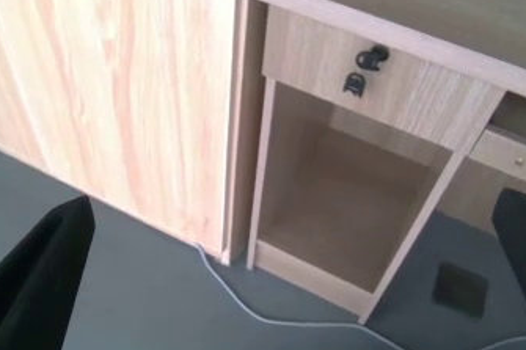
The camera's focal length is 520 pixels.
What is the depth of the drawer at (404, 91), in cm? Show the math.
True size ~ 27.4 cm
Edges: (265, 40), (486, 122)
Size in the image = sqrt((486 - 265)**2 + (122 - 40)**2) = 236 px
Distance from the camera = focal length * true size / size in the image = 520 * 27.4 / 236 = 60.4 cm
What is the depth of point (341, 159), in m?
1.139
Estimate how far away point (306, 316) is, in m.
1.068
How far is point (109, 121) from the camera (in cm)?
88.9
